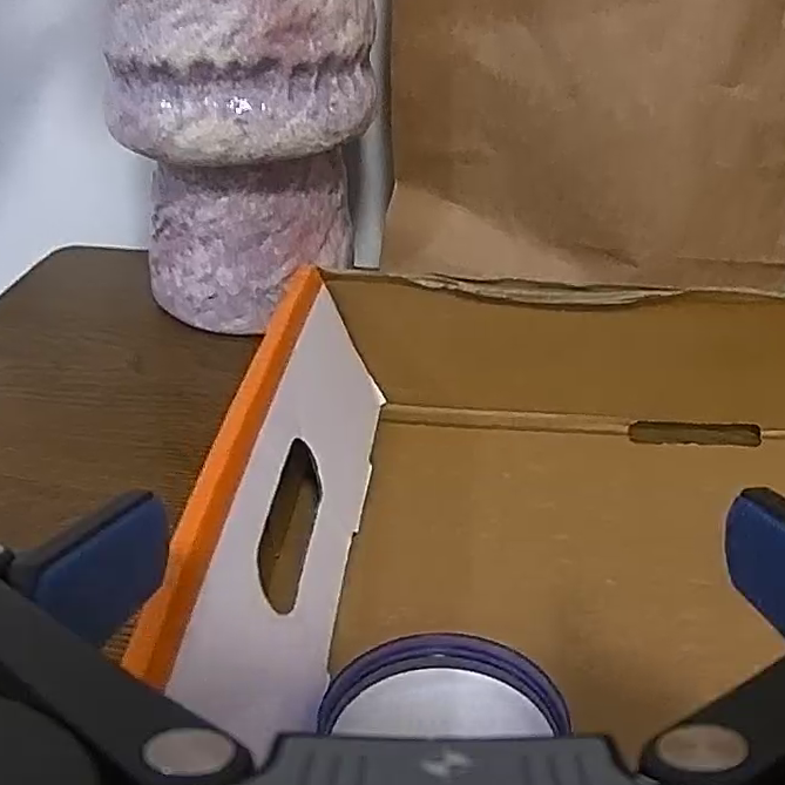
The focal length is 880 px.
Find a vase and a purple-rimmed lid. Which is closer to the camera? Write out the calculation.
Vase: pixel (242, 8), depth ~ 34.8 cm
Purple-rimmed lid: pixel (438, 649), depth ~ 24.0 cm
Comparison: 24.0 < 34.8
Closer: purple-rimmed lid
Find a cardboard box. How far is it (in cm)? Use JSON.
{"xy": [535, 464], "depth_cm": 34.6}
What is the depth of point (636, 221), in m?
0.412
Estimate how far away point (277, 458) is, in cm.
25.7
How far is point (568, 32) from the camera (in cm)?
39.4
